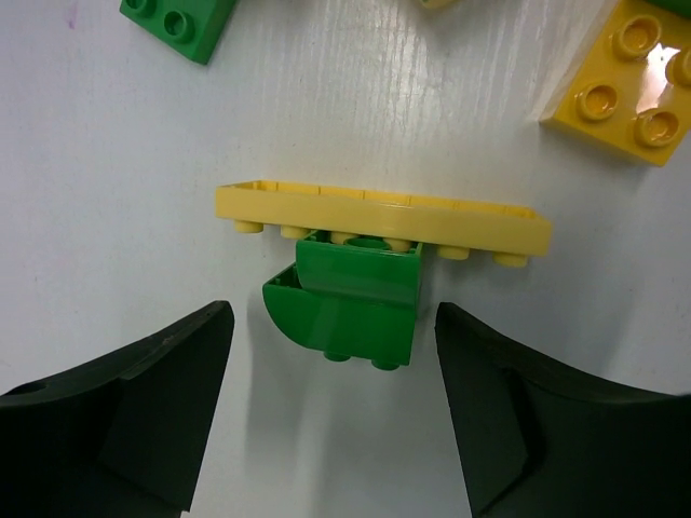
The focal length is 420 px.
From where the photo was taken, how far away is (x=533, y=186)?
13.4 cm

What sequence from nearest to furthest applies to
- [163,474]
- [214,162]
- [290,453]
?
[163,474]
[214,162]
[290,453]

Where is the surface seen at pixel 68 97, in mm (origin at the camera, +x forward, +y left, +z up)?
(162, 109, 65)

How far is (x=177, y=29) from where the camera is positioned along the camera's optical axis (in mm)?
139

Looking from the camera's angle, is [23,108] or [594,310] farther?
[23,108]

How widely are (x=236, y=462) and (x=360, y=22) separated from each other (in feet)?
0.60

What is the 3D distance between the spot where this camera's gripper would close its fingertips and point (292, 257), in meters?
0.03

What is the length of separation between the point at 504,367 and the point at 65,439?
0.260ft

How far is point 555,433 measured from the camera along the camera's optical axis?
6.3 centimetres

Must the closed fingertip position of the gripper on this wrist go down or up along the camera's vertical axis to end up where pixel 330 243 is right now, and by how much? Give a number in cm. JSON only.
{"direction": "up", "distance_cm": 2.2}

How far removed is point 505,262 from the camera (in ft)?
0.38

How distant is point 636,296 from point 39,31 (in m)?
0.23

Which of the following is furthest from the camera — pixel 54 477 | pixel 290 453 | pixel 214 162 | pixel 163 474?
pixel 290 453

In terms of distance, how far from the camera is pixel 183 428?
10.8 cm

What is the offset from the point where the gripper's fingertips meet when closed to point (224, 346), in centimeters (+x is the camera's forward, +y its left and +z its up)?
(-0.8, 3.6, -1.1)

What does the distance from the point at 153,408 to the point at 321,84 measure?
0.11 meters

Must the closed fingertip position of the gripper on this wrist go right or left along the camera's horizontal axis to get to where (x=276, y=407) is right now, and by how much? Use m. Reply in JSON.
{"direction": "left", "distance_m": 0.024}

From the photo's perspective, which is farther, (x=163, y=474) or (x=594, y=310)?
(x=594, y=310)

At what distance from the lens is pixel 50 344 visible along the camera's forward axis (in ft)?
0.65

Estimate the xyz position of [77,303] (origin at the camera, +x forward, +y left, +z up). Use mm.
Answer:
(187, 121, -18)

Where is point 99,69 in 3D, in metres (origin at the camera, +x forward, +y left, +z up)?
(0.156, 0.093, 0.073)

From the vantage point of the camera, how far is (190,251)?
0.17 m

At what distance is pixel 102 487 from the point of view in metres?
0.07

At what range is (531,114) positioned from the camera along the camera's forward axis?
129mm

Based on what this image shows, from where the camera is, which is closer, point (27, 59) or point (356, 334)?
point (356, 334)

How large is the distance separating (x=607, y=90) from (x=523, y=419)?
0.281 feet

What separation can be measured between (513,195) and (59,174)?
0.18 m
